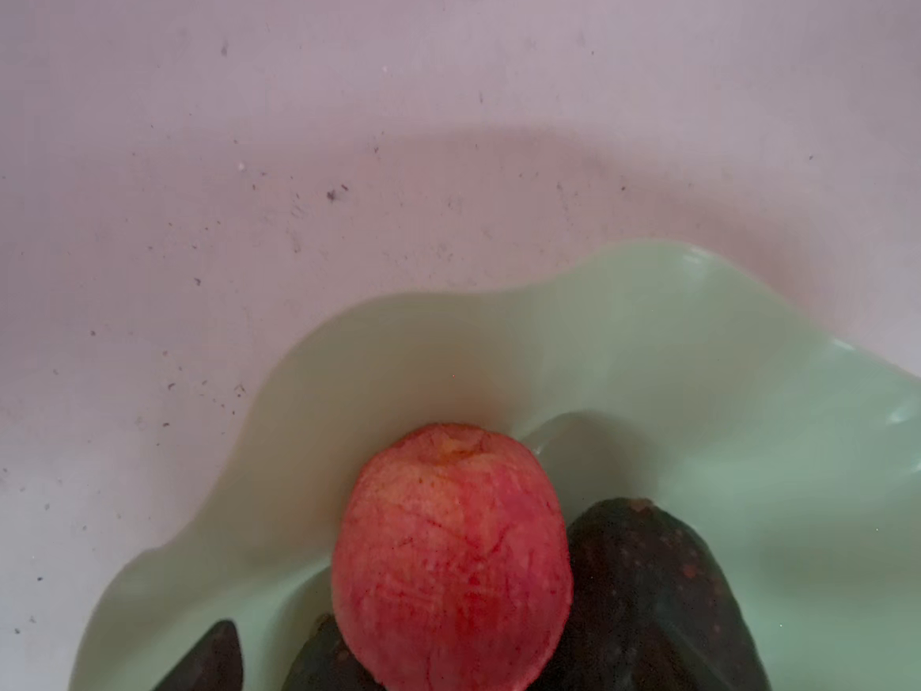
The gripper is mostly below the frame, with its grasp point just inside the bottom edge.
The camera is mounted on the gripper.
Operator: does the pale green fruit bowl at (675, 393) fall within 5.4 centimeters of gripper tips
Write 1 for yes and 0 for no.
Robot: 0
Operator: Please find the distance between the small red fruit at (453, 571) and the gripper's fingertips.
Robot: approx 0.015 meters
